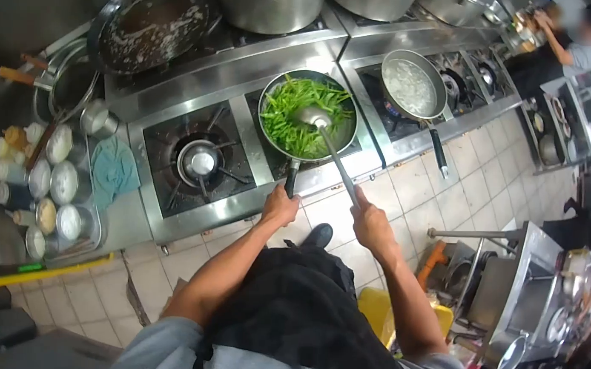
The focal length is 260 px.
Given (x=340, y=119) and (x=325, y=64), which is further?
(x=325, y=64)

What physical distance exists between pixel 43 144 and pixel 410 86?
128.7 centimetres

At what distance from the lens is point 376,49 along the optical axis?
2.947 ft

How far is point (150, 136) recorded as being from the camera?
0.724m

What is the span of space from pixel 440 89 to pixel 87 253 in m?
1.429

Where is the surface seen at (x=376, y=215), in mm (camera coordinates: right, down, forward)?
(163, 63, 506)

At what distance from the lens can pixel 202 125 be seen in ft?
2.559

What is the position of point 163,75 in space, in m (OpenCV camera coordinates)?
(-0.376, -0.307, 0.632)

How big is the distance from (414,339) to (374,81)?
80.6 centimetres

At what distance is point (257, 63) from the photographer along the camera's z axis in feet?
2.689

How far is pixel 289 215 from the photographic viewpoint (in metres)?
0.588

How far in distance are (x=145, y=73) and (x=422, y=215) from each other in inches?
67.05

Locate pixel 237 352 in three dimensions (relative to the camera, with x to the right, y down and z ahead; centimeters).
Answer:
(-5.7, 17.7, 22.7)

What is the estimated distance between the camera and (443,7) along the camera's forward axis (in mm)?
749

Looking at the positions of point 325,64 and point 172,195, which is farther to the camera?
point 325,64

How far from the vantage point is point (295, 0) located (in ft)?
1.948

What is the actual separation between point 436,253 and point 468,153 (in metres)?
0.889

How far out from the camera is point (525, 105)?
5.526 ft

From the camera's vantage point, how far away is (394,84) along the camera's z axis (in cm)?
84.2

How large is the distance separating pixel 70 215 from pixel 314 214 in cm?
123.3
